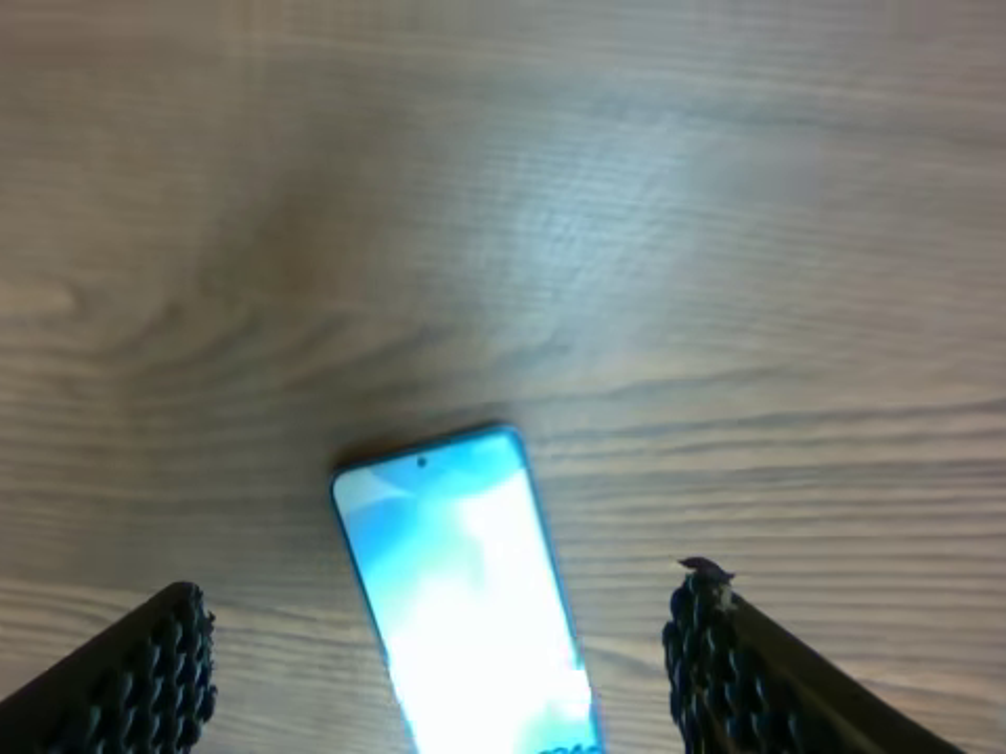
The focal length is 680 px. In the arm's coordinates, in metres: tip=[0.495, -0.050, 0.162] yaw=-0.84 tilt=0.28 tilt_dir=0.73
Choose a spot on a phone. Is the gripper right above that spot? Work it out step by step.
Phone: at (439, 503)
Where the gripper would land: (416, 390)
Error right in the picture ≈ 0.009 m
Error up in the picture ≈ -0.043 m
Picture right, in the arm's axes = (cos(yaw), sin(yaw)) = (cos(-0.84), sin(-0.84)) = (0.667, -0.745)
Picture up, in the arm's axes = (-sin(yaw), cos(yaw)) = (0.745, 0.667)
Move = error right × picture right + error up × picture up = 0.009 × (0.667, -0.745) + (-0.043) × (0.745, 0.667) = (-0.026, -0.035) m
New position = tip + move = (0.495, -0.050) + (-0.026, -0.035) = (0.469, -0.085) m
Distance to move = √((-0.026)² + (-0.035)²) = 0.044 m
Lined up (within 0.02 m)? 0.044 ≥ 0.02, so no
